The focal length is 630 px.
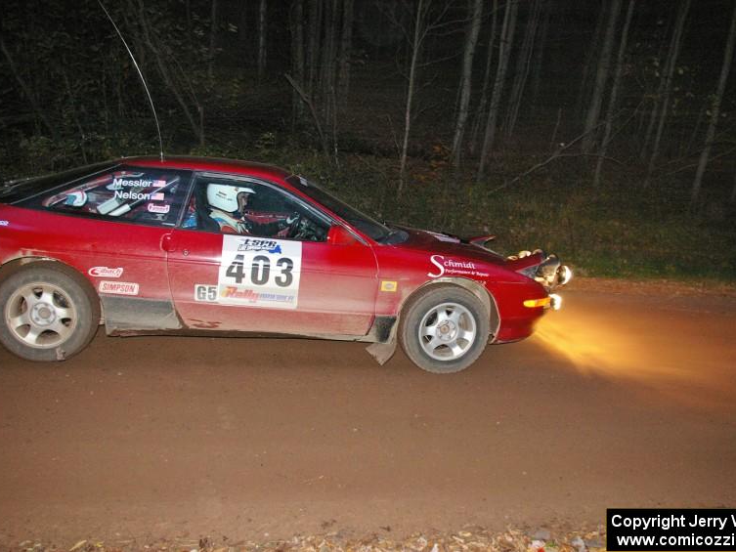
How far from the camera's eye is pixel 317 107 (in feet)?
49.4

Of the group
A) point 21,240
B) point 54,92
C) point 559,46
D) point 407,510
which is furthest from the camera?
point 559,46

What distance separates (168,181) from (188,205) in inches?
10.5

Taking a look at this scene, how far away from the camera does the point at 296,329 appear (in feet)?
16.9

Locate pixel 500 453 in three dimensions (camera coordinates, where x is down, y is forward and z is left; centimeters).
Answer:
(118, 418, -88)

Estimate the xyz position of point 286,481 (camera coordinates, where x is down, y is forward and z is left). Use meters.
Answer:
(1.19, 3.68, 0.47)

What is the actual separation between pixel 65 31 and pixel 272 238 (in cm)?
792

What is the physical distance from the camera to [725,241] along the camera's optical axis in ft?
40.9

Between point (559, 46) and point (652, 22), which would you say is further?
point (559, 46)

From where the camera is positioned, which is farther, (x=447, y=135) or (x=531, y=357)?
(x=447, y=135)

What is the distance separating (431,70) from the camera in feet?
107

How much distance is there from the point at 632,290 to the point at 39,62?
10056mm

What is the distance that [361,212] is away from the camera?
5961 millimetres

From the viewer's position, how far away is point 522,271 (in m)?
5.61

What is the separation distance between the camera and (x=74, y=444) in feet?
12.8

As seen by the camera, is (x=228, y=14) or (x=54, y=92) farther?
(x=228, y=14)

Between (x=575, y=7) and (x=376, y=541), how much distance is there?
42.9 meters

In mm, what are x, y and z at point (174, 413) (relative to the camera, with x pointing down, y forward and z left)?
(947, 4355, 1329)

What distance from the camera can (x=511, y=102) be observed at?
79.0 feet

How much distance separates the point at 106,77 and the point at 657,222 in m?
11.1

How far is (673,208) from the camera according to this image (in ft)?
46.0

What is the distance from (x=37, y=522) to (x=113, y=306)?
2080mm

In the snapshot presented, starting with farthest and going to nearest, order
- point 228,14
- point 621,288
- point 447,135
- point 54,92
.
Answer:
1. point 228,14
2. point 447,135
3. point 54,92
4. point 621,288
